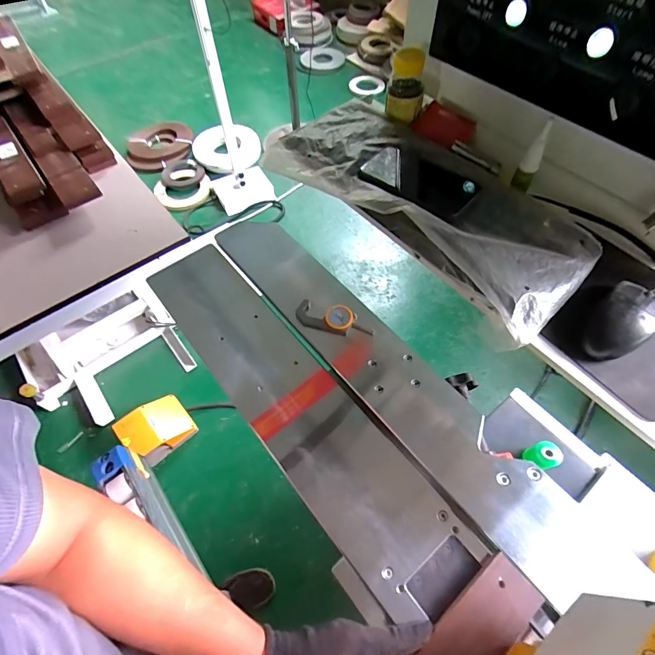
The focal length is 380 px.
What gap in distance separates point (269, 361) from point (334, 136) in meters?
0.36

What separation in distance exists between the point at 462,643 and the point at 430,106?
28.23 inches

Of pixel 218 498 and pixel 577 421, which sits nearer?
pixel 218 498

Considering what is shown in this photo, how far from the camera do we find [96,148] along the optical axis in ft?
3.20

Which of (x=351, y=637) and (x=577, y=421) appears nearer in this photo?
(x=351, y=637)

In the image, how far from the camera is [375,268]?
6.037ft

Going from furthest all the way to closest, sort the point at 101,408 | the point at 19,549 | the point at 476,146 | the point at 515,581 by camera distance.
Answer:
the point at 101,408 > the point at 476,146 > the point at 515,581 > the point at 19,549

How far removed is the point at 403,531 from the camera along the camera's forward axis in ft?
1.51

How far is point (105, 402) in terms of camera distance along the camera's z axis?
145.3 centimetres

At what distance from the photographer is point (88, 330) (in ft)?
4.94

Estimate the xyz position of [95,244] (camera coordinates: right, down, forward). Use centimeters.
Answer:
(-55.5, -19.9, 91.0)

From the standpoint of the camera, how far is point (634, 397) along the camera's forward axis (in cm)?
37.8

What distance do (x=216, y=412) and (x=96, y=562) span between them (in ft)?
3.70

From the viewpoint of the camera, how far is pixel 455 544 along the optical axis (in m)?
0.46

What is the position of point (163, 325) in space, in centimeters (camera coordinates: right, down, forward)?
(-67.3, -0.7, 156.1)

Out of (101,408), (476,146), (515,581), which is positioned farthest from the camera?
(101,408)

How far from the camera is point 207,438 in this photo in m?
1.38

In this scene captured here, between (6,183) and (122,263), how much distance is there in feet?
1.12

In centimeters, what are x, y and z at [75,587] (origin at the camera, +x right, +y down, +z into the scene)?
(-21.9, 22.6, 33.0)

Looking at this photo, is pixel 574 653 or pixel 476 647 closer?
pixel 574 653

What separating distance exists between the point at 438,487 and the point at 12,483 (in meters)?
0.44

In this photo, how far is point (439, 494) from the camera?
0.48m

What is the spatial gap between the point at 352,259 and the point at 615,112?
143.3cm
